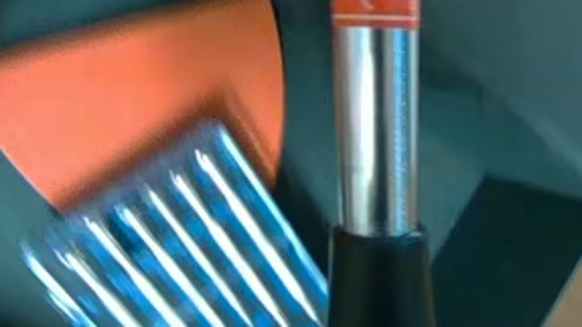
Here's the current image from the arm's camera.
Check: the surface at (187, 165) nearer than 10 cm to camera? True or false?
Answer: false
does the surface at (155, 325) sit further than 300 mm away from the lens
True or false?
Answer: false
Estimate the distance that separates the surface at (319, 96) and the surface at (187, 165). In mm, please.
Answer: 66 mm
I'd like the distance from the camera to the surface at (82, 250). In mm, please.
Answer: 210 mm
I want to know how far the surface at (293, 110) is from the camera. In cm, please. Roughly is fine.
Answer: 25 cm
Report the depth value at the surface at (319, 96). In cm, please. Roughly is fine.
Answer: 26 cm
